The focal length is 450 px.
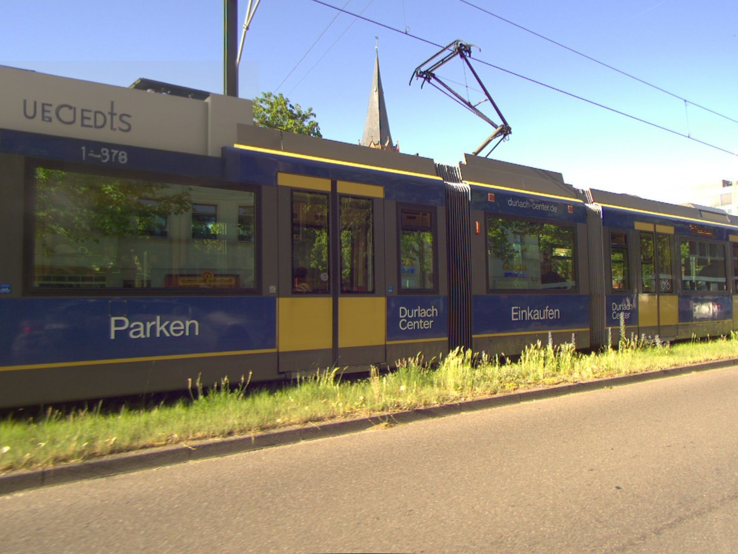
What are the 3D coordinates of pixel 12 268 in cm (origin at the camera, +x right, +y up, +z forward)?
(-332, 8, 421)

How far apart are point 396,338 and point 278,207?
316 centimetres

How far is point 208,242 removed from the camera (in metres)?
5.08

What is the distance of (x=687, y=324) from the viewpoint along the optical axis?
1040 cm

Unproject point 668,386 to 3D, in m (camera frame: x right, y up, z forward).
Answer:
(4.28, -1.50, 6.52)

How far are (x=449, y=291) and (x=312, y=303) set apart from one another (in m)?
2.26

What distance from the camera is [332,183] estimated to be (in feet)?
19.5

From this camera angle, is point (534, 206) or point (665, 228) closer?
point (534, 206)

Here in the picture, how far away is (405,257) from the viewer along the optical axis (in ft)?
21.1

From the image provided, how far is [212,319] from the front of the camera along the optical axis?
16.6ft

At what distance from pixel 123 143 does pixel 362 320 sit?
11.1ft

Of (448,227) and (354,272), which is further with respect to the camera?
(448,227)

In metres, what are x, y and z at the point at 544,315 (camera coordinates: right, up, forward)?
(3.07, -0.64, 7.95)

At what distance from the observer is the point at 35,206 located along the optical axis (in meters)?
4.25

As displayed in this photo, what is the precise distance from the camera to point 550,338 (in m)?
8.04

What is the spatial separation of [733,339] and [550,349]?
4490 millimetres

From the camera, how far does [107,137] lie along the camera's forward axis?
183 inches

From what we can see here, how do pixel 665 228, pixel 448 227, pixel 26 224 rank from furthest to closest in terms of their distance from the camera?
pixel 665 228, pixel 448 227, pixel 26 224

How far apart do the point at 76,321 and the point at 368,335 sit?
3.34 meters

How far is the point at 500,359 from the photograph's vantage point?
6.46 metres

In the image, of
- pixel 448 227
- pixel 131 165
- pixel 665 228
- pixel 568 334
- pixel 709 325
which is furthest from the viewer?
pixel 709 325

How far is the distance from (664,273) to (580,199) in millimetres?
3119
